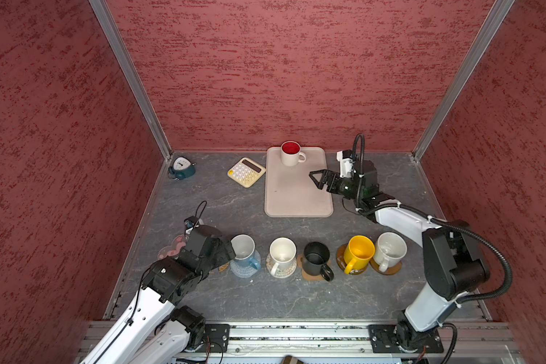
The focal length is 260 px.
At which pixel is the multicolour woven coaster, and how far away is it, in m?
(281, 272), 0.876 m
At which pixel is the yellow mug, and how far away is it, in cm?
(358, 251), 89.9 cm
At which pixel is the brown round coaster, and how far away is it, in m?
(391, 270), 0.882 m
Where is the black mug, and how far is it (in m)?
(316, 254), 0.902 m
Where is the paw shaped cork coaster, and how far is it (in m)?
(307, 277), 0.873 m
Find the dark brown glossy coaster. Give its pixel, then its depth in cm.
(340, 255), 91.8 cm
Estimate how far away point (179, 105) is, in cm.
107.9
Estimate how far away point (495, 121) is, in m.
0.82
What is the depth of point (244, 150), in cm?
127.2
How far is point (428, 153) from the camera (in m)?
1.20
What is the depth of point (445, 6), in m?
0.79
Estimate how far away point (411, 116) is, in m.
1.11
